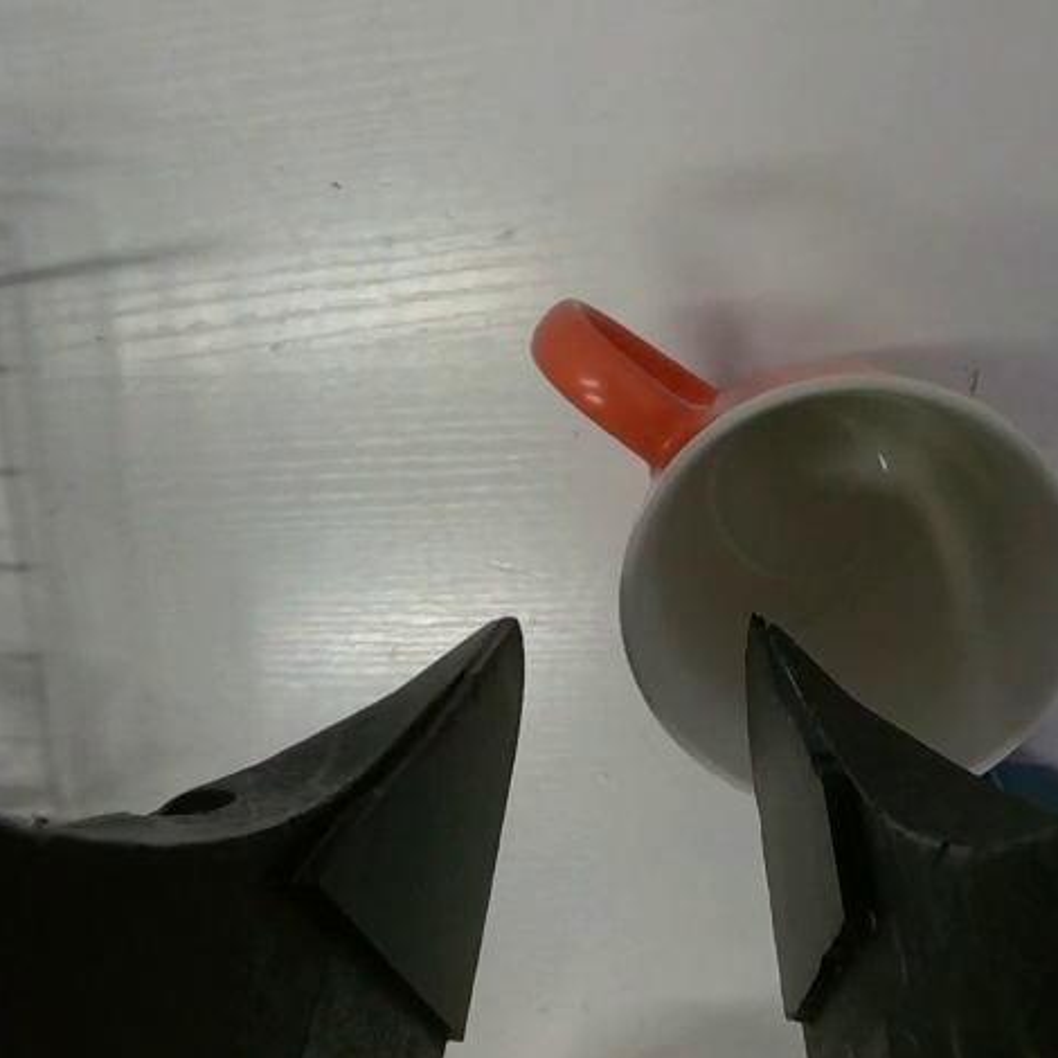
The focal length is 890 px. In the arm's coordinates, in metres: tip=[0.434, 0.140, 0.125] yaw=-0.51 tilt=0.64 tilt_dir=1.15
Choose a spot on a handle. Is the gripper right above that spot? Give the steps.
Handle: pixel (608, 386)
Where the gripper would land: (636, 625)
Gap right in the picture ≈ -0.006 m
Gap up in the picture ≈ 0.041 m
Picture right, in the arm's axes = (cos(yaw), sin(yaw)) = (cos(-0.51), sin(-0.51)) = (0.873, -0.488)
Picture up, in the arm's axes = (-sin(yaw), cos(yaw)) = (0.488, 0.873)
Move = gap right · picture right + gap up · picture up = -0.006 · (0.873, -0.488) + 0.041 · (0.488, 0.873) = (0.015, 0.039) m
New position = tip + move = (0.434, 0.140) + (0.015, 0.039) = (0.449, 0.179) m
Length of the move = √(0.015² + 0.039²) = 0.042 m
Lined up (within 0.02 m)? 0.042 ≥ 0.02, so no
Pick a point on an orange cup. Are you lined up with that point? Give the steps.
Orange cup: pixel (861, 563)
Where the gripper would land: (636, 625)
Gap right in the picture ≈ 0.054 m
Gap up in the picture ≈ -0.012 m (as if seen from straight overhead; perspective puts the point's pixel above the landing spot)
Picture right, in the arm's axes = (cos(yaw), sin(yaw)) = (cos(-0.51), sin(-0.51)) = (0.873, -0.488)
Picture up, in the arm's axes = (-sin(yaw), cos(yaw)) = (0.488, 0.873)
Move = gap right · picture right + gap up · picture up = 0.054 · (0.873, -0.488) + (-0.012) · (0.488, 0.873) = (0.041, -0.037) m
New position = tip + move = (0.434, 0.140) + (0.041, -0.037) = (0.475, 0.103) m
Length of the move = √(0.041² + (-0.037)²) = 0.055 m
Lined up (within 0.02 m)? 0.055 ≥ 0.02, so no
